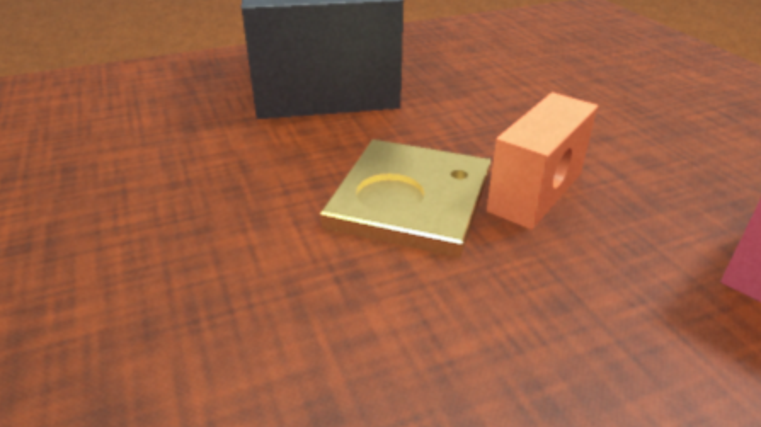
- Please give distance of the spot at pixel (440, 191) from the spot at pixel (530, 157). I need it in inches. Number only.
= 1.9
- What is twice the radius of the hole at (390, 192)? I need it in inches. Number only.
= 1.3
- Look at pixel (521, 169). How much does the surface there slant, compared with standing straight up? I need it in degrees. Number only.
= 0
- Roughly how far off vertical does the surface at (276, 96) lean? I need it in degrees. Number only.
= 0
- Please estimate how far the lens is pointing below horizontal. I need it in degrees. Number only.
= 37
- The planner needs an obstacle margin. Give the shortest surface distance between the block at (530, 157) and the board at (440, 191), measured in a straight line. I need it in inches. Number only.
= 0.2
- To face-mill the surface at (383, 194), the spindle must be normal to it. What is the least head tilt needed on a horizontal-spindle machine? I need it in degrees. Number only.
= 90
